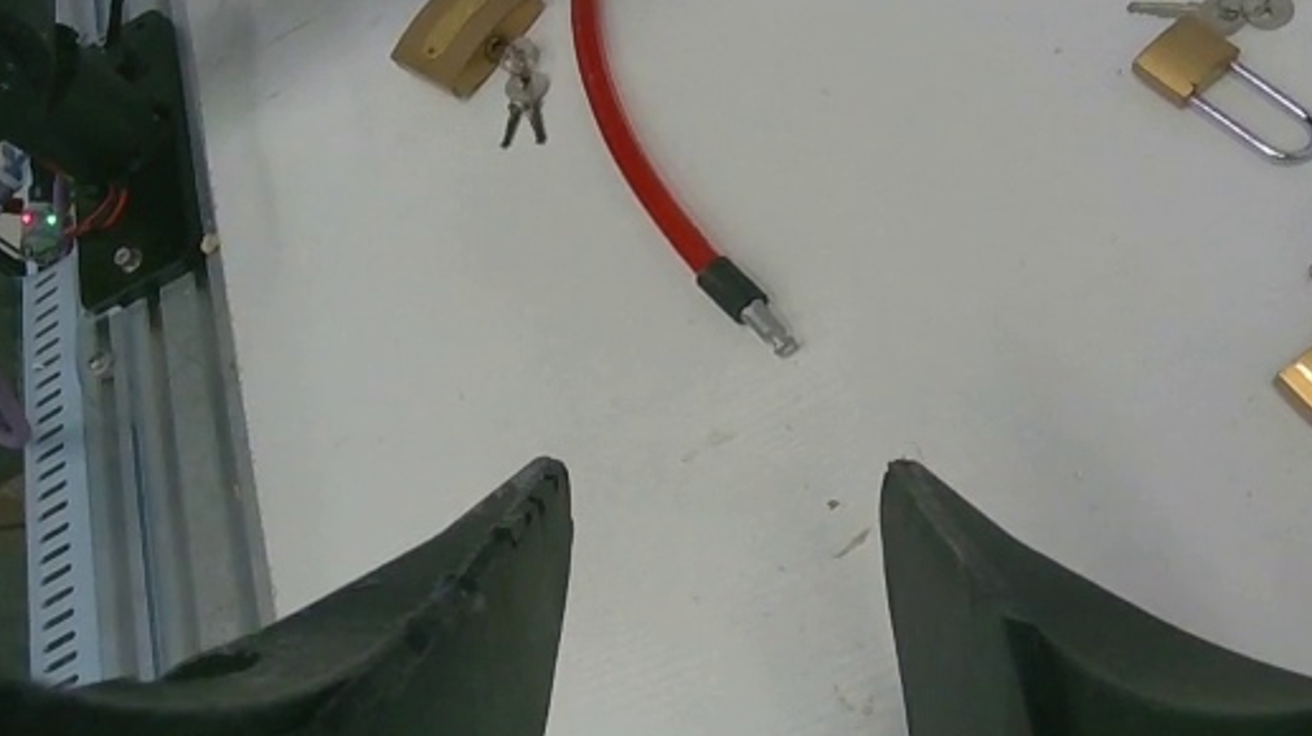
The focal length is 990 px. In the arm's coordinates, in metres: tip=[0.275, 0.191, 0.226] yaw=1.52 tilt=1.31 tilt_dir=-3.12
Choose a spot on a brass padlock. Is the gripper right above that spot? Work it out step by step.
Brass padlock: at (455, 41)
Going straight down, the gripper lands at: (904, 660)
Gap right in the picture ≈ -0.198 m
Gap up in the picture ≈ 0.299 m
Picture right, in the arm's axes = (cos(yaw), sin(yaw)) = (cos(1.52), sin(1.52)) = (0.051, 0.999)
Picture up, in the arm's axes = (-sin(yaw), cos(yaw)) = (-0.999, 0.051)
Move = gap right × picture right + gap up × picture up = -0.198 × (0.051, 0.999) + 0.299 × (-0.999, 0.051) = (-0.309, -0.183) m
Target = tip + move = (0.275, 0.191) + (-0.309, -0.183) = (-0.034, 0.008) m
Distance to move = √((-0.309)² + (-0.183)²) = 0.359 m
Lined up (within 0.02 m)? 0.359 ≥ 0.02, so no
